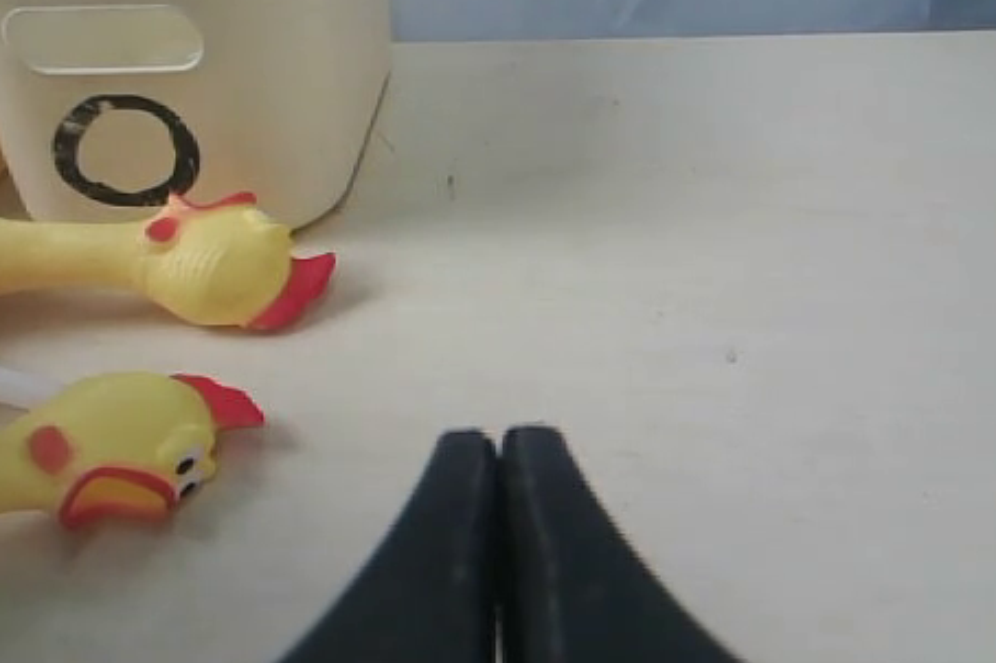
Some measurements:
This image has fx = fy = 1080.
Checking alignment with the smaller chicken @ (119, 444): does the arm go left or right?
left
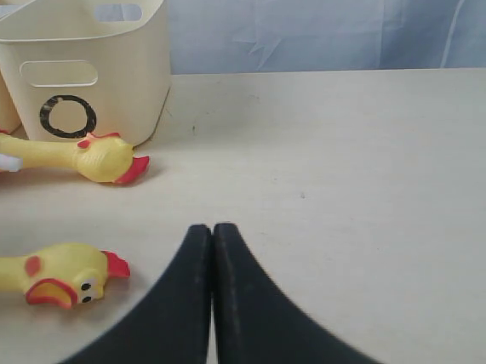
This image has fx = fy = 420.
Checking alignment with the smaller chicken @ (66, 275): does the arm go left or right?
left
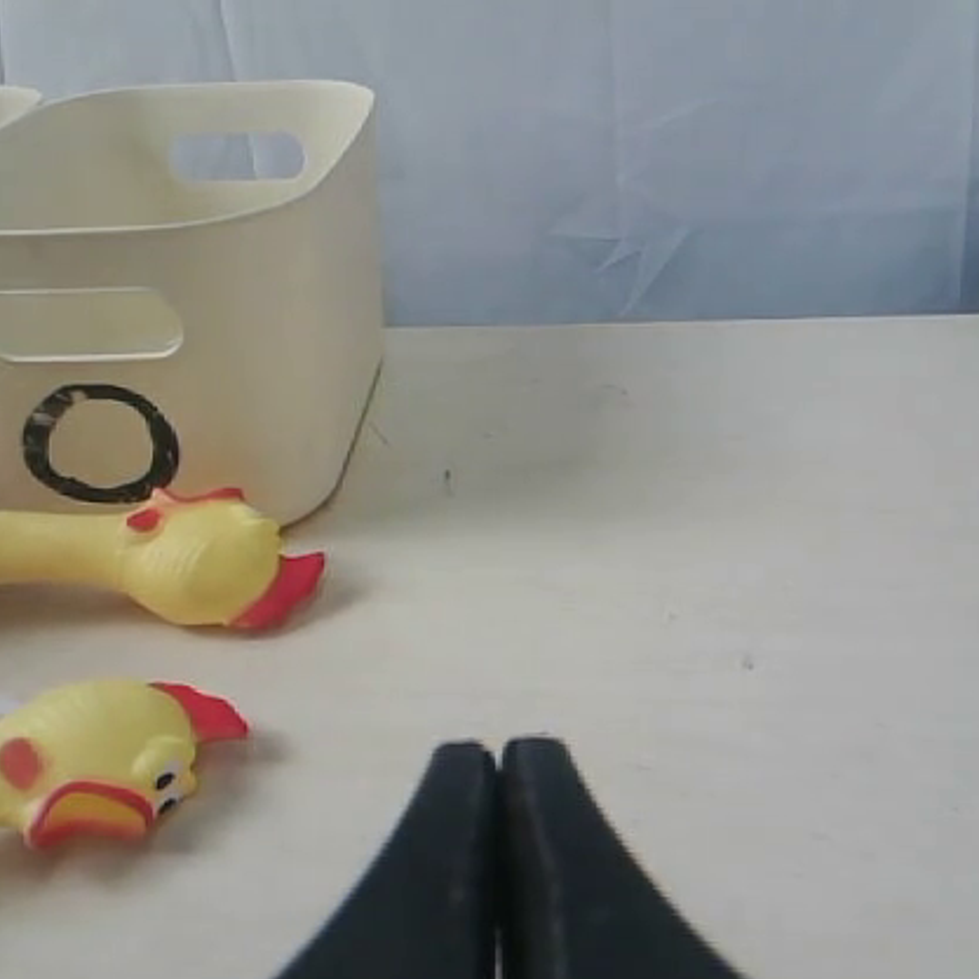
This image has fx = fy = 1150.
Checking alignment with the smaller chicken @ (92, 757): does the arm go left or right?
left
